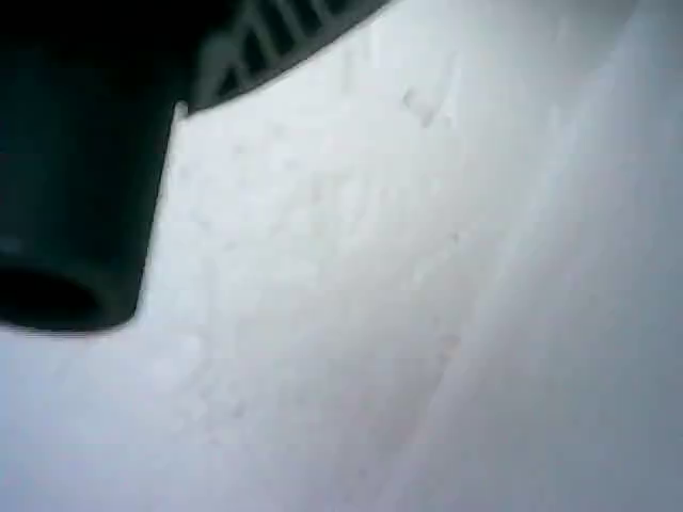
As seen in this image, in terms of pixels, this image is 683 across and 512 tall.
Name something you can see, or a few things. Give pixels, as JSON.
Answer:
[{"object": "black sleeve", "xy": [75, 192]}]

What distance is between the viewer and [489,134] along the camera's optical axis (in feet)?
0.49

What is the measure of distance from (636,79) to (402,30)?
69 millimetres

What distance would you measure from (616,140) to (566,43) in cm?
3.2

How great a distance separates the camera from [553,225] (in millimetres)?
154

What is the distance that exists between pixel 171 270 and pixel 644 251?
157 mm

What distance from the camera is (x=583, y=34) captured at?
0.14 metres

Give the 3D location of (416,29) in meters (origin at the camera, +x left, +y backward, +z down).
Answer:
(-0.024, -0.144, -0.065)

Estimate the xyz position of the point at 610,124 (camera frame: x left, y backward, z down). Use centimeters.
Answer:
(-8.0, -14.2, -3.6)

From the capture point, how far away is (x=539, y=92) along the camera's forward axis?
0.14 metres

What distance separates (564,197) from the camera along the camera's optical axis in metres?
0.15

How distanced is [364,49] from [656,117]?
0.286ft

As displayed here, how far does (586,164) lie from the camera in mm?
148

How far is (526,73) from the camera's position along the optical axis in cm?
14.3

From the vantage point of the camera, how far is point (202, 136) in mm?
161
